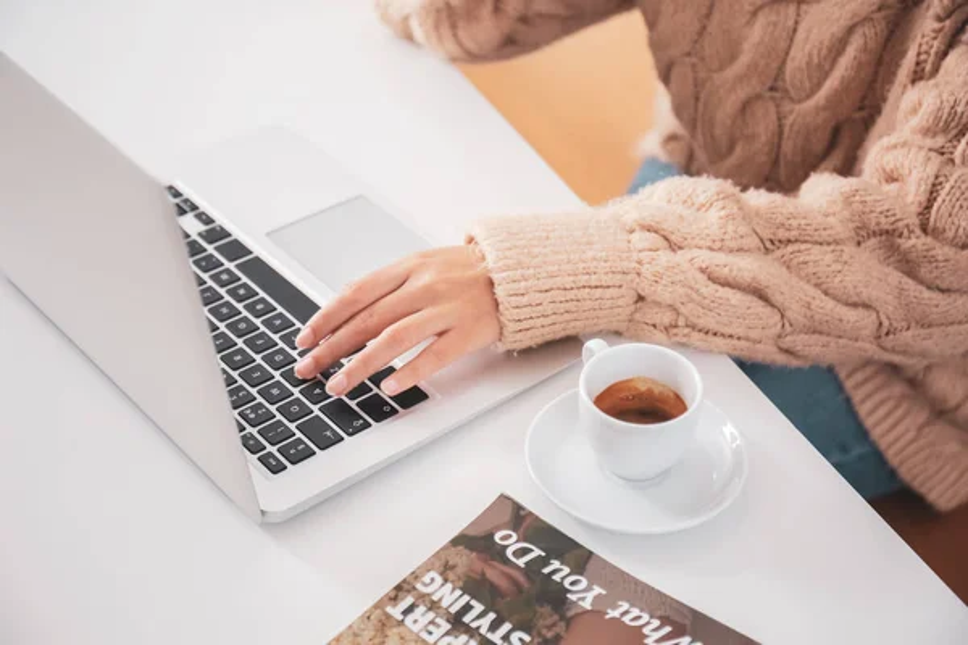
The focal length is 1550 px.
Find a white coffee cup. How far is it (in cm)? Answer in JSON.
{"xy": [634, 437], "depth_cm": 84.0}
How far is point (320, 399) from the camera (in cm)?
91.0
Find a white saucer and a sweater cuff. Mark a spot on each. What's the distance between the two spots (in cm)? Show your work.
White saucer: at (636, 500), depth ≈ 86.6 cm
Sweater cuff: at (559, 274), depth ≈ 95.8 cm
Gap in the image plane ≈ 13.5 cm
Depth gap = 95.8 − 86.6 = 9.2 cm
Distance = √(gap in the image plane² + depth gap²) = √(13.5² + 9.2²) = 16.3 cm
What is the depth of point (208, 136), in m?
1.126
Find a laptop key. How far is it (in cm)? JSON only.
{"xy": [278, 289], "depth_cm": 98.7}
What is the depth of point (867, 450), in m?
1.083
